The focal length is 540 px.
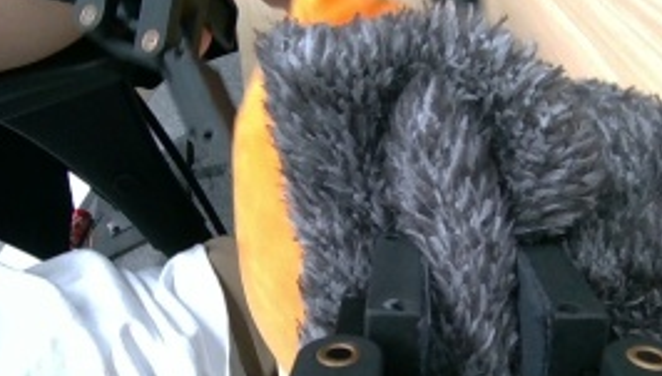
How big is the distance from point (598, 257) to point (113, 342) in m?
0.320

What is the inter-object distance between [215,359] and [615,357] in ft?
1.024

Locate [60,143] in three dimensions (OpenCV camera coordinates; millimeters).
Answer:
(-217, -35, 478)

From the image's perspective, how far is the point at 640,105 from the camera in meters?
0.093

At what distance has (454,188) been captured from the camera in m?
0.083

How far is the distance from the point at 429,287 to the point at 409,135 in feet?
0.080

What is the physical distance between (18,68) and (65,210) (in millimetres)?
981

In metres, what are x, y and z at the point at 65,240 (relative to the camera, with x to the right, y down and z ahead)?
(-0.587, 0.122, 1.298)

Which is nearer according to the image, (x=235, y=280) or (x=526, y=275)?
(x=526, y=275)

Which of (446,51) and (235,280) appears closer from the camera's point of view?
(446,51)

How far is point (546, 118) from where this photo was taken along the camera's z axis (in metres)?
0.082

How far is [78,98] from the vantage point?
44.2cm

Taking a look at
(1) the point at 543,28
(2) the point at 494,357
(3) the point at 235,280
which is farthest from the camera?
(3) the point at 235,280

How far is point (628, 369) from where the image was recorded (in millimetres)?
61

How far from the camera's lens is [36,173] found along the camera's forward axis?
4.117 ft

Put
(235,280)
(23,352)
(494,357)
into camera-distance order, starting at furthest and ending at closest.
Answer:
(235,280), (23,352), (494,357)

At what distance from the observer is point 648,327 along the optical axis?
0.287 ft

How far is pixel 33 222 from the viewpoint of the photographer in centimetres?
121.3

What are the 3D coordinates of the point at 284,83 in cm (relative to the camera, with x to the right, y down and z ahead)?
(-0.7, -1.6, 8.9)

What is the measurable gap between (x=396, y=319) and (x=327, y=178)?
0.093 feet

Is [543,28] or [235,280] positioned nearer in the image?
[543,28]

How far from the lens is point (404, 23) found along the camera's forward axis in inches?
3.47
